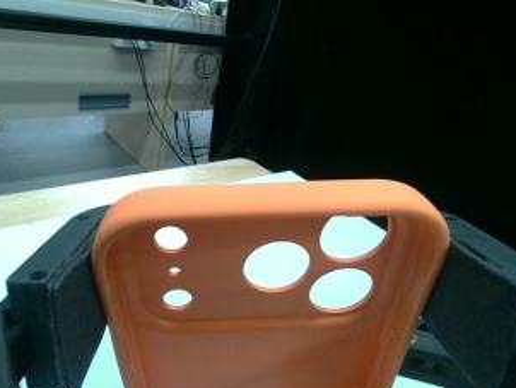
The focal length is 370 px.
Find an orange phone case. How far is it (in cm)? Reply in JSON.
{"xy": [234, 346], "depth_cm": 9.2}
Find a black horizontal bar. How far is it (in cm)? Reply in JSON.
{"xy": [29, 21], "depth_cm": 90.1}
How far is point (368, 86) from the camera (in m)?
1.32
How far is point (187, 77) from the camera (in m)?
1.68
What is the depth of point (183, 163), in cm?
192.0
